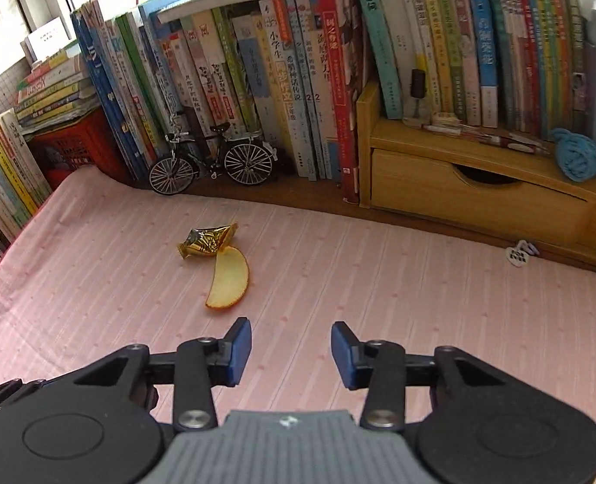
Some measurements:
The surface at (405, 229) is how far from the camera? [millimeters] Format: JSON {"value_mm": 329}
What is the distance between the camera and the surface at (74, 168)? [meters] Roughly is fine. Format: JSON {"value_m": 0.48}
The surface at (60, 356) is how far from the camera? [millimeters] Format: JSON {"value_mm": 278}
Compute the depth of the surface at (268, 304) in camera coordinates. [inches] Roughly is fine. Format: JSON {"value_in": 12}
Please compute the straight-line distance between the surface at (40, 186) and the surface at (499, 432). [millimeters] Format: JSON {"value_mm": 696}
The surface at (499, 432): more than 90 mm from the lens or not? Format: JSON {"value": false}
